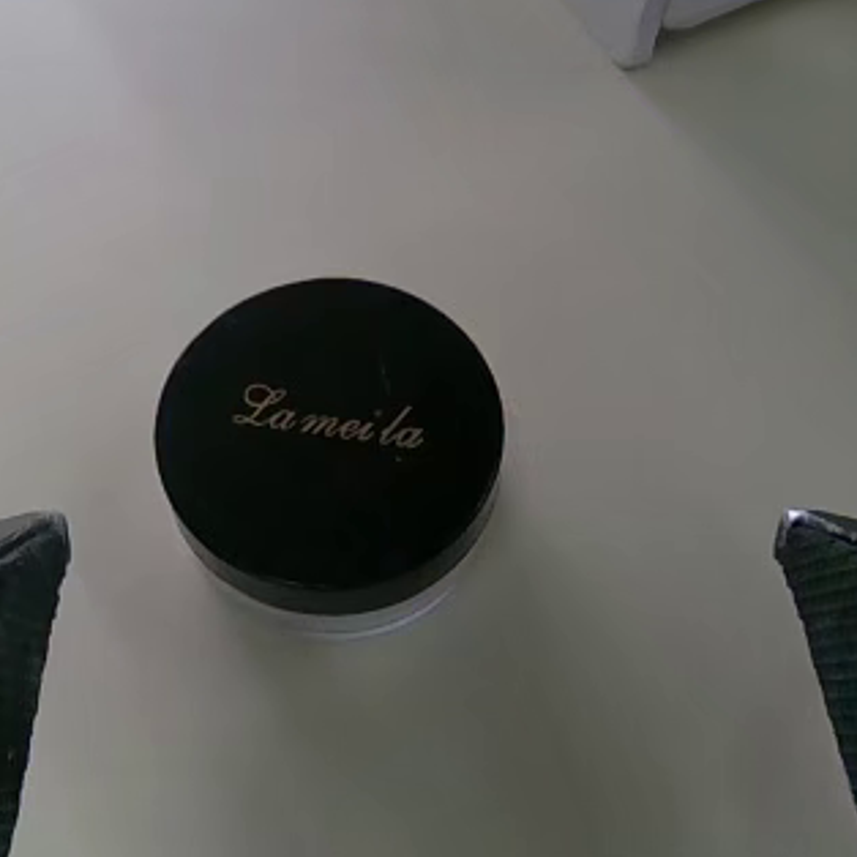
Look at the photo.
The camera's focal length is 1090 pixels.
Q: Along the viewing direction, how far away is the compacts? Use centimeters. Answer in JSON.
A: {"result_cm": 15.3}
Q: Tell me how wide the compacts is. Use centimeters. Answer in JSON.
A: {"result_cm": 5.0}
